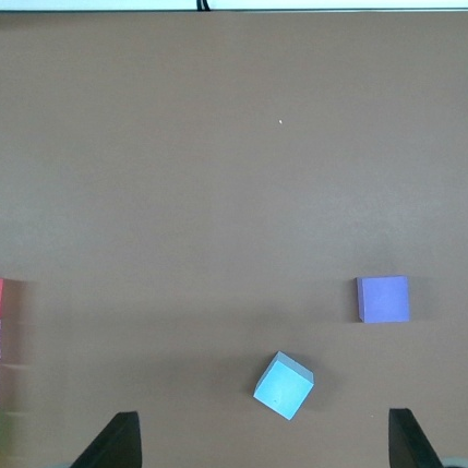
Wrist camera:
how much further forward from fingertips to the blue block at (x=286, y=382)
Give it in mm. Number only. -> 385
What's the horizontal offset of the blue block at (x=286, y=382) from the tool tip in this view in mm? Number only. Positive means left. -> -6
